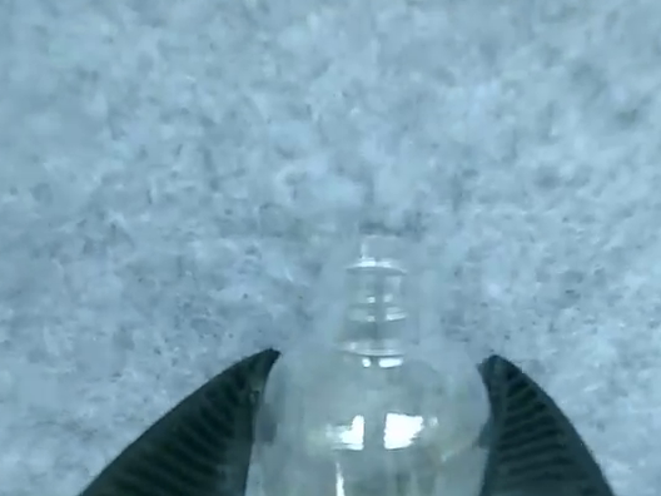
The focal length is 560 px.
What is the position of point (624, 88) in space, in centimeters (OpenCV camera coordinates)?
(5.0, -2.7, 9.7)

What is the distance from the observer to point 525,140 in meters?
0.101

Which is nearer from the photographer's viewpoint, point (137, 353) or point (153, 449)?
point (153, 449)

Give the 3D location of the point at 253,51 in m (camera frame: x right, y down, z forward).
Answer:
(-0.013, -0.033, 0.097)

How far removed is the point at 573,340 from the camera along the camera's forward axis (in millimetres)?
115

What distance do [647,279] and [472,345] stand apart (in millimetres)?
36

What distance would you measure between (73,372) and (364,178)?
74 millimetres

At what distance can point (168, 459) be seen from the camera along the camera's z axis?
9.0 cm

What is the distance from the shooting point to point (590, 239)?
0.351 ft

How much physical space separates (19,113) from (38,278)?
0.105ft

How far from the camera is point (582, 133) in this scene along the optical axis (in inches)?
3.94

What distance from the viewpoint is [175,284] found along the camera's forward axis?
11.2cm

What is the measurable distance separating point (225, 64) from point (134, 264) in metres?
0.042

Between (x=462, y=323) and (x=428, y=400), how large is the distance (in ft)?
0.057

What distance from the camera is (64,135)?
0.103 m

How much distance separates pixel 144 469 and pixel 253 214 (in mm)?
47

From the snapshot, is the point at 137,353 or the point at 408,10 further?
the point at 137,353

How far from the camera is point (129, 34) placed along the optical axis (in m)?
0.097

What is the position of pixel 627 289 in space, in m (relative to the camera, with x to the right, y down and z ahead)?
(0.058, 0.008, 0.111)

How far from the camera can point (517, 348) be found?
11.6 cm

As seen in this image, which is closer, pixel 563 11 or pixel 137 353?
pixel 563 11
